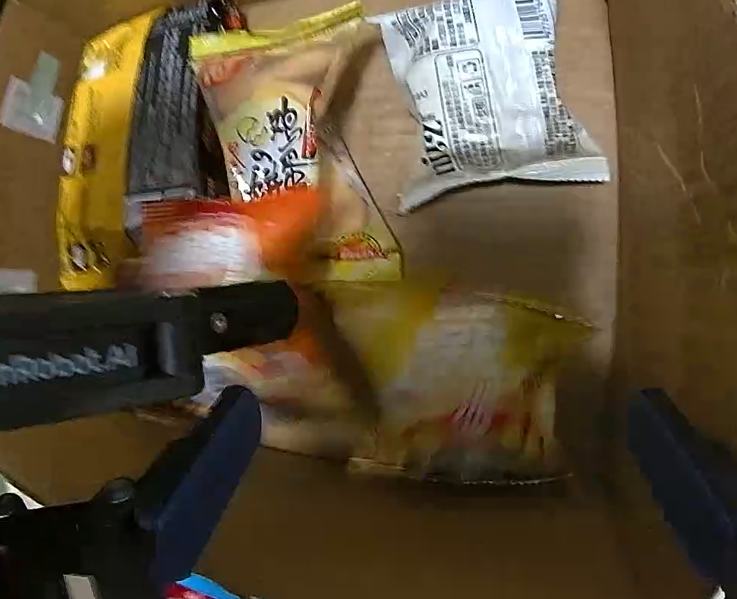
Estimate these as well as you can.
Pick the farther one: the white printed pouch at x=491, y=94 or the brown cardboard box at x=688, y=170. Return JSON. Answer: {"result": "white printed pouch"}
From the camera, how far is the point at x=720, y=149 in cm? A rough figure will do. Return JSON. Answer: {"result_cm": 9}
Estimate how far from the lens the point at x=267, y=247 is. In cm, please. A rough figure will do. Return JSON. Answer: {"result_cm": 16}
